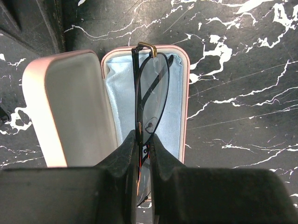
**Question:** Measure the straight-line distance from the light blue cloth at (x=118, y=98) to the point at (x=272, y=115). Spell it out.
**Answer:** fourteen centimetres

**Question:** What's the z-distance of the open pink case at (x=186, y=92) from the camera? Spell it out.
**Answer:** sixteen centimetres

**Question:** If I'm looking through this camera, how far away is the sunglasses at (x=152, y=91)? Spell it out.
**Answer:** fourteen centimetres

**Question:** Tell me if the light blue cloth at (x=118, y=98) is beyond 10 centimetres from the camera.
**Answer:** yes

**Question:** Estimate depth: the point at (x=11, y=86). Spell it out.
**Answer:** eighteen centimetres

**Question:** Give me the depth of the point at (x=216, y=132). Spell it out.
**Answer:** eighteen centimetres

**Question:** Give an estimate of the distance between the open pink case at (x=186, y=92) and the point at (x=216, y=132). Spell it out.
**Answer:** five centimetres

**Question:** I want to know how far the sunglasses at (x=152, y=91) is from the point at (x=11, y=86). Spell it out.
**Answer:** fourteen centimetres

